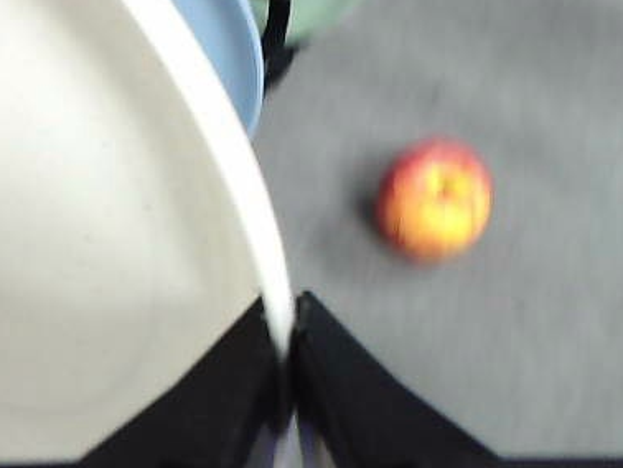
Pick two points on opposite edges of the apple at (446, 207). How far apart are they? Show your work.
Real size ≈ 6.9 cm
Opposite edges: (389, 169), (481, 230)
Size in the image = √((481 − 389)² + (230 − 169)²) = 110 px
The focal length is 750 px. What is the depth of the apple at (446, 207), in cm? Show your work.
Depth = focal length × real size / size in the image = 750 × 6.9 / 110 = 47.0 cm
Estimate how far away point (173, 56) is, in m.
0.109
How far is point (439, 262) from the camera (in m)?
0.511
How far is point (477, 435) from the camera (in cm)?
45.3
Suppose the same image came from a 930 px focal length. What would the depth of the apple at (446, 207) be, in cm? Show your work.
Depth = focal length × real size / size in the image = 930 × 6.9 / 110 = 58.3 cm
